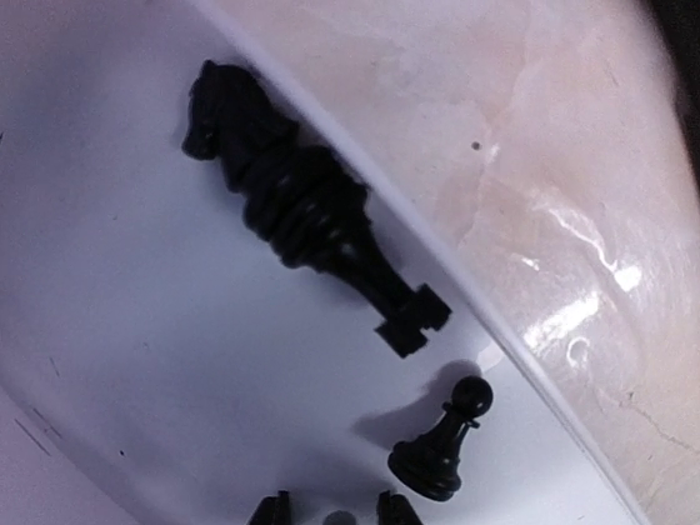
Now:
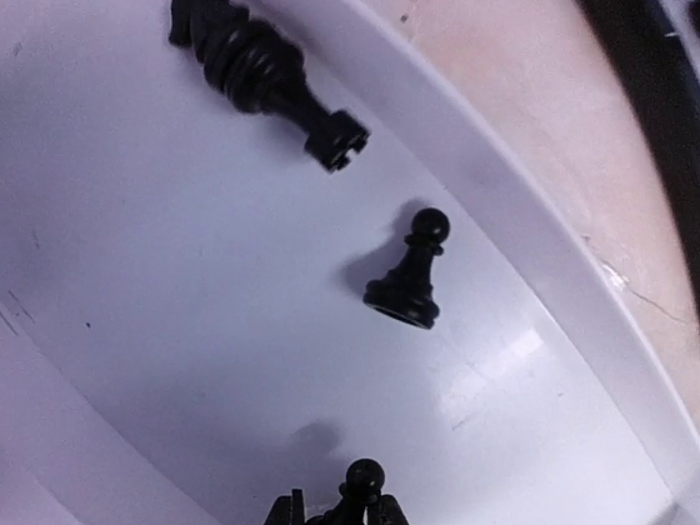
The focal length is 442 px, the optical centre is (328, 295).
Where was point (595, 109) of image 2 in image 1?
[671, 254]
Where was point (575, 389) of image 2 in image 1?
[586, 519]
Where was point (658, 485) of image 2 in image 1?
out of view
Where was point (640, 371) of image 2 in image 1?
[652, 498]
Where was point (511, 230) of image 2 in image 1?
[555, 391]
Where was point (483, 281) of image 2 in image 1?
[516, 441]
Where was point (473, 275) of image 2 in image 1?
[508, 436]
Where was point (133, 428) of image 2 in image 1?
out of view
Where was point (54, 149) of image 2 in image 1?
[59, 276]
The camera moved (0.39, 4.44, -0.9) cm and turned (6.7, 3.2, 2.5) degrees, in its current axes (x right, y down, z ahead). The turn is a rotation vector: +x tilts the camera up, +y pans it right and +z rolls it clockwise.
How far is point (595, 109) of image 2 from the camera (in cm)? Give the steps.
In image 1: (671, 254)
Lens distortion: too large to triangulate
Depth ≈ 9.2 cm
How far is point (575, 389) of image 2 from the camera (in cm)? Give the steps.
In image 1: (586, 519)
Lens distortion: too large to triangulate
Depth ≈ 10.1 cm
